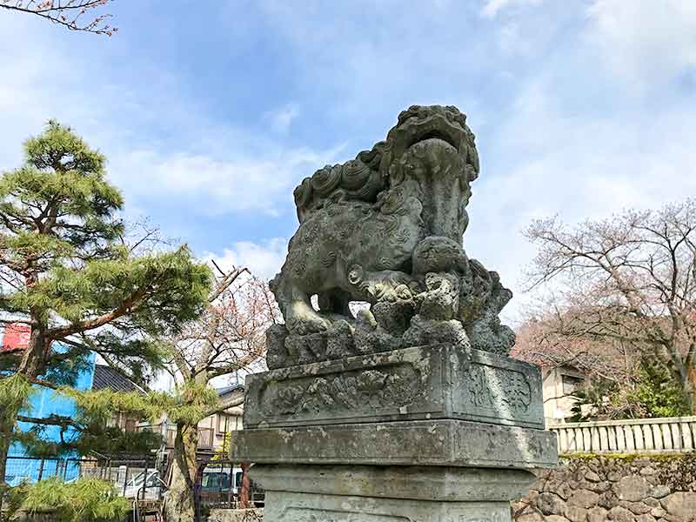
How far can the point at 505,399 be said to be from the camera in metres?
2.37

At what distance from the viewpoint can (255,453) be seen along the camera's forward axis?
8.90ft

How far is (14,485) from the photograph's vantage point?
7.58m

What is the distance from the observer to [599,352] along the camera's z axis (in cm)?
1518

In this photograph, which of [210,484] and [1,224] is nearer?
[1,224]

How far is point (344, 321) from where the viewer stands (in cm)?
266

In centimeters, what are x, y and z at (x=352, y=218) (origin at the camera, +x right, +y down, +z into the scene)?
(2, -21, 284)

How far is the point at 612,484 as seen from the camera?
10.1 metres

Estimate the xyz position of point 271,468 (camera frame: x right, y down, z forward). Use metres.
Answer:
(-0.35, 0.96, 2.69)

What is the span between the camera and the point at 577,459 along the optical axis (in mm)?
10820

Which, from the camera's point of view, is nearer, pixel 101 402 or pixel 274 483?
pixel 274 483

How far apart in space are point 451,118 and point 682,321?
39.8 ft

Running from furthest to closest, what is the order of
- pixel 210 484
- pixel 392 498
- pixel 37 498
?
pixel 210 484 → pixel 37 498 → pixel 392 498

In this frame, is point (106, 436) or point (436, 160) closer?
point (436, 160)

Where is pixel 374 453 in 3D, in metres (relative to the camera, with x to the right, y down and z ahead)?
(0.10, 0.74, 2.22)

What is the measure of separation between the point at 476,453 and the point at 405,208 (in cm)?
113

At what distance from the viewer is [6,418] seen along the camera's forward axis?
264 inches

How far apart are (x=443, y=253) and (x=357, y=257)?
0.47 metres

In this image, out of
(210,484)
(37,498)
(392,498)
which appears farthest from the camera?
(210,484)

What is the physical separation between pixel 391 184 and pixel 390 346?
0.87 m

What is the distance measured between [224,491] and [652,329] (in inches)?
457

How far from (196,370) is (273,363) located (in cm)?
1152

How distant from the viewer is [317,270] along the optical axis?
9.48ft
